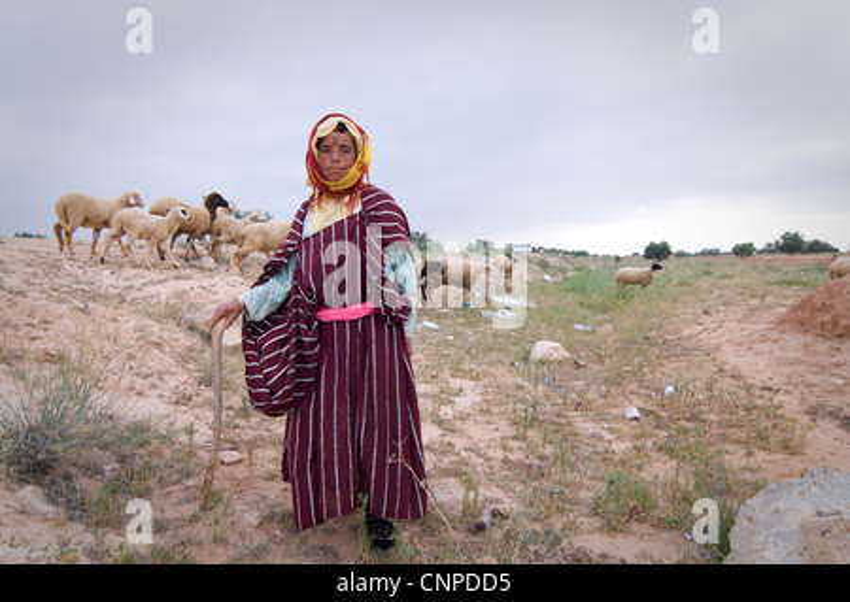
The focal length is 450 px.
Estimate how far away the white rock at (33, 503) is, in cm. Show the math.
Edge pixels: (24, 487), (51, 517)
Physical size ≈ 18.9 cm
Apparent size = sqrt((51 - 24)^2 + (517 - 487)^2) = 40 px
Distance = focal length * physical size / apparent size = 450 * 18.9 / 40 = 212.6 cm
